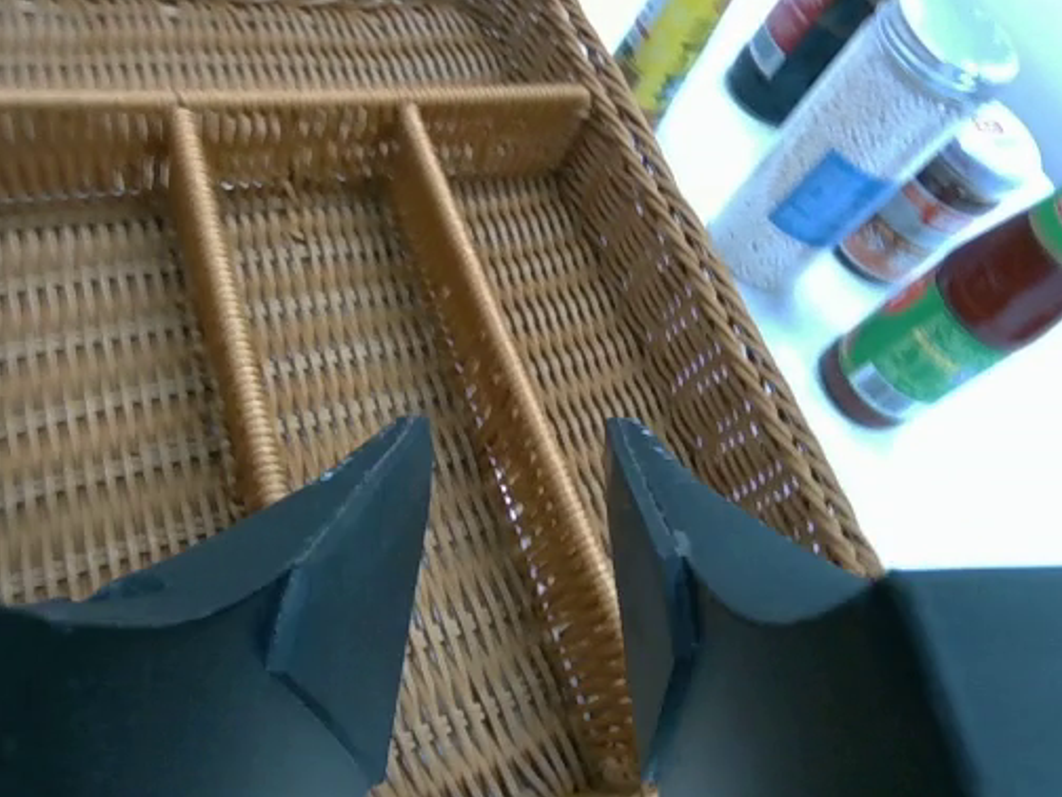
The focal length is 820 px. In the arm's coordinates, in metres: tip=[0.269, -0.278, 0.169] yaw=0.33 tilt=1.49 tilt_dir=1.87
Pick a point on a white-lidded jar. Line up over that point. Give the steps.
White-lidded jar: at (919, 68)
Where the gripper would land: (356, 639)
Error right in the image ≈ 0.166 m
Error up in the image ≈ 0.198 m
Image right, in the arm's axes = (cos(yaw), sin(yaw)) = (cos(0.33), sin(0.33)) = (0.946, 0.324)
Image up, in the arm's axes = (-sin(yaw), cos(yaw)) = (-0.324, 0.946)
Move = error right * image right + error up * image up = 0.166 * (0.946, 0.324) + 0.198 * (-0.324, 0.946) = (0.093, 0.241) m
Goal = tip + move = (0.269, -0.278) + (0.093, 0.241) = (0.362, -0.037) m
Length of the move = sqrt(0.093^2 + 0.241^2) = 0.258 m
Lined up before the move (within 0.02 m)? 0.258 >= 0.02, so no
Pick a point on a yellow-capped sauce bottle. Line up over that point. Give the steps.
Yellow-capped sauce bottle: at (679, 15)
Where the gripper would land: (356, 639)
Error right in the image ≈ 0.104 m
Error up in the image ≈ 0.285 m
Image right, in the arm's axes = (cos(yaw), sin(yaw)) = (cos(0.33), sin(0.33)) = (0.946, 0.324)
Image up, in the arm's axes = (-sin(yaw), cos(yaw)) = (-0.324, 0.946)
Move = error right * image right + error up * image up = 0.104 * (0.946, 0.324) + 0.285 * (-0.324, 0.946) = (0.006, 0.303) m
Goal = tip + move = (0.269, -0.278) + (0.006, 0.303) = (0.275, 0.025) m
Length of the move = sqrt(0.006^2 + 0.303^2) = 0.303 m
Lined up before the move (within 0.02 m)? 0.303 >= 0.02, so no
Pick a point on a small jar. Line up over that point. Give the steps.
Small jar: at (989, 159)
Where the gripper would land: (356, 639)
Error right in the image ≈ 0.256 m
Error up in the image ≈ 0.226 m
Image right, in the arm's axes = (cos(yaw), sin(yaw)) = (cos(0.33), sin(0.33)) = (0.946, 0.324)
Image up, in the arm's axes = (-sin(yaw), cos(yaw)) = (-0.324, 0.946)
Move = error right * image right + error up * image up = 0.256 * (0.946, 0.324) + 0.226 * (-0.324, 0.946) = (0.169, 0.297) m
Goal = tip + move = (0.269, -0.278) + (0.169, 0.297) = (0.438, 0.019) m
Length of the move = sqrt(0.169^2 + 0.297^2) = 0.342 m
Lined up before the move (within 0.02 m)? 0.342 >= 0.02, so no
